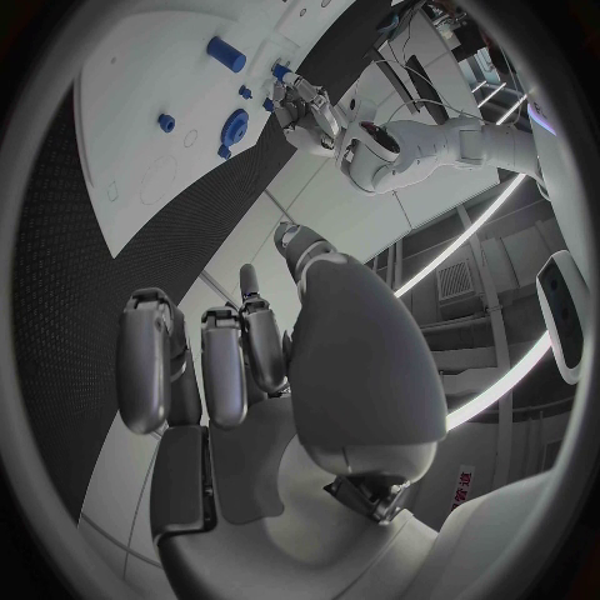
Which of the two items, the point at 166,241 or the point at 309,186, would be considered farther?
the point at 309,186

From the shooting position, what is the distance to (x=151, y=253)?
260 millimetres

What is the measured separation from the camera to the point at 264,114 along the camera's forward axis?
0.292 m

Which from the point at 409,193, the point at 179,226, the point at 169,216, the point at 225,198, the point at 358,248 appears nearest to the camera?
the point at 169,216

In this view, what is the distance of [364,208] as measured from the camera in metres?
1.504

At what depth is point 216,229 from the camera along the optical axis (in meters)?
0.650

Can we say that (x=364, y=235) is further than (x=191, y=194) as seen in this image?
Yes

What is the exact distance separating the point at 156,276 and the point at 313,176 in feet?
5.173

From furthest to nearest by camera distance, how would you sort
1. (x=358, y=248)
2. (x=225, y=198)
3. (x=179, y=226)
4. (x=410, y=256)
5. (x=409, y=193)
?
(x=410, y=256)
(x=358, y=248)
(x=409, y=193)
(x=225, y=198)
(x=179, y=226)

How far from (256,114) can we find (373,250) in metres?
1.697

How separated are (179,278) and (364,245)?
5.524 ft

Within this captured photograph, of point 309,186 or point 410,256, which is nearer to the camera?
point 309,186

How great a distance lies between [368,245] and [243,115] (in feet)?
5.627

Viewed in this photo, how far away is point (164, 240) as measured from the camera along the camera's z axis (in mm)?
284

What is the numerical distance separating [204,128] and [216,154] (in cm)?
9.2

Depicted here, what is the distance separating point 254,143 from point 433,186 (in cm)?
169.3

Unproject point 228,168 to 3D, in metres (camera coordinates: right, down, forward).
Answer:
(-0.168, -0.266, 0.360)

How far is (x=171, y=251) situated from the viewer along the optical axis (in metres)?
0.354

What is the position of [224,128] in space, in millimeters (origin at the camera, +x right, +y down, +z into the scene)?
(-116, -226, 210)

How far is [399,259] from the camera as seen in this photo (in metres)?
3.204

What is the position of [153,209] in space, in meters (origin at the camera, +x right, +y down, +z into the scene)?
(-0.210, -0.107, 0.185)

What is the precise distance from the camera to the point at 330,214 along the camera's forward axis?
5.350 feet

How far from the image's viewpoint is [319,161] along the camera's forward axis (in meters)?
1.419
